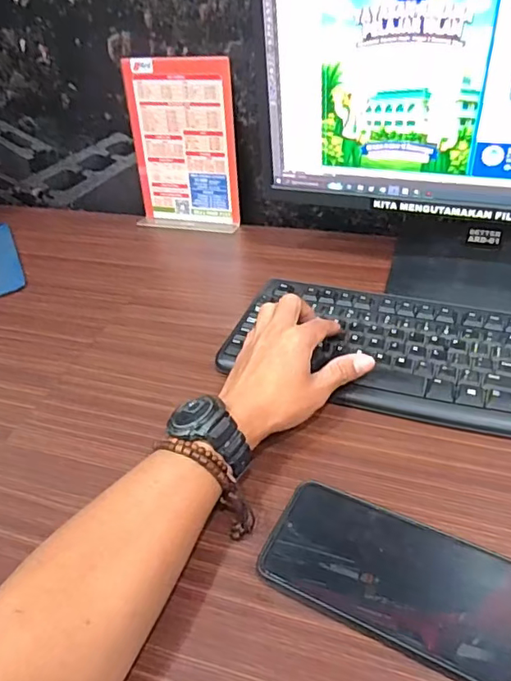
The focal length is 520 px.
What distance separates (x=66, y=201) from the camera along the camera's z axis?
2.889 feet

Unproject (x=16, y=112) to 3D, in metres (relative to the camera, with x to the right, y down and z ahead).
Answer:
(-0.358, -0.342, 0.797)

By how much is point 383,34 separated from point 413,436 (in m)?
0.365

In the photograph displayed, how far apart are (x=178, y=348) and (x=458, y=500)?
315 millimetres

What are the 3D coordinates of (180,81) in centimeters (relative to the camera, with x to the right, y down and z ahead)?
(-9.5, -33.0, 66.9)

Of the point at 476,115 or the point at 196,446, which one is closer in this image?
the point at 196,446

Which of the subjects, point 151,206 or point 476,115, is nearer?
point 476,115

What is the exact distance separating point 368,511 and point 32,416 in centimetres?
30.7

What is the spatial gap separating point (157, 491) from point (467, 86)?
0.442 meters

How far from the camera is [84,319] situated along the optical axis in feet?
1.932

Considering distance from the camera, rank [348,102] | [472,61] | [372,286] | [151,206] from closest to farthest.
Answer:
[472,61], [348,102], [372,286], [151,206]

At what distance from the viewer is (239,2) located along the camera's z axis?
0.598 m

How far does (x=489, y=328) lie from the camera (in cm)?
48.8

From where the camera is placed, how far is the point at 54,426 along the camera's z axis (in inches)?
18.40

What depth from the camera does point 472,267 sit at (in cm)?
58.2

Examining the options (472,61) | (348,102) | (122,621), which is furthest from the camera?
(348,102)

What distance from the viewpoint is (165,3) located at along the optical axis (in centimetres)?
63.0

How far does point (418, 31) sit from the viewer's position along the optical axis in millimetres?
467

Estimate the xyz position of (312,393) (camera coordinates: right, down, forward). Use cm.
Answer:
(4.7, 4.3, 42.2)

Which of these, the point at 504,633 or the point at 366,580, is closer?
the point at 504,633

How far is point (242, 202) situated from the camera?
2.461 ft

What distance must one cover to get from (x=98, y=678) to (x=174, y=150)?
631 mm

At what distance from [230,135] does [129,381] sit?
36.5 cm
